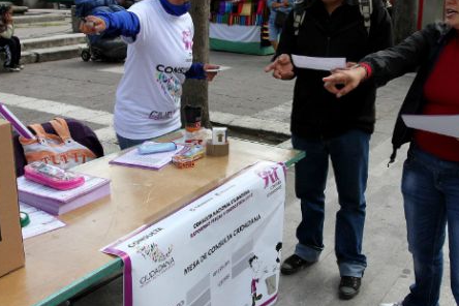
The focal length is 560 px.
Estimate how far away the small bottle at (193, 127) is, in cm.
304.3
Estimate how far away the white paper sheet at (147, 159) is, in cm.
281.1
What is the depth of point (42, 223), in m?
2.125
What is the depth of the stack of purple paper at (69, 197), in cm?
226.4
